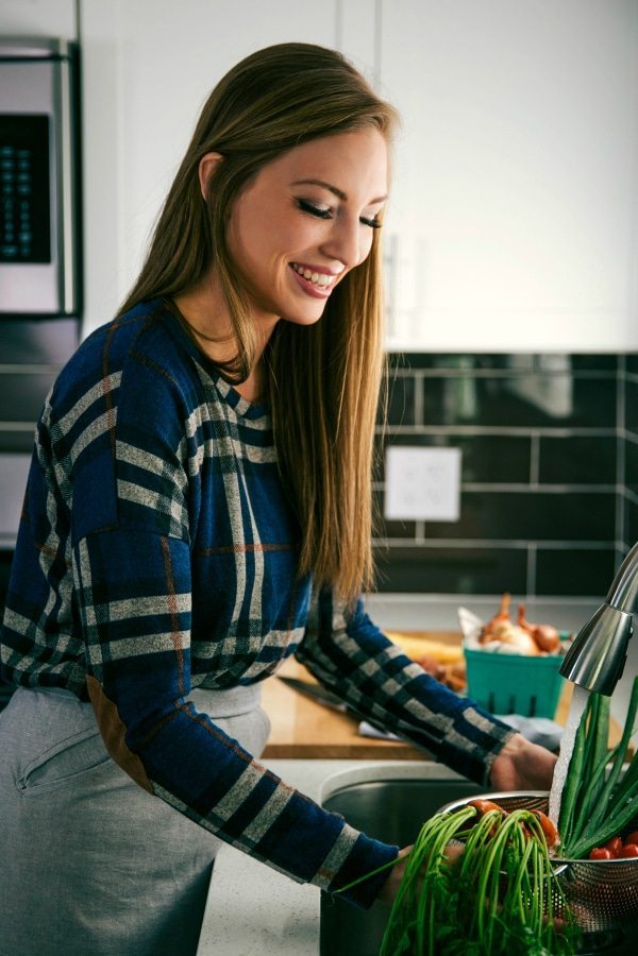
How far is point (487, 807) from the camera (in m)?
0.993
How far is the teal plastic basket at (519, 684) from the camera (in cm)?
161.8
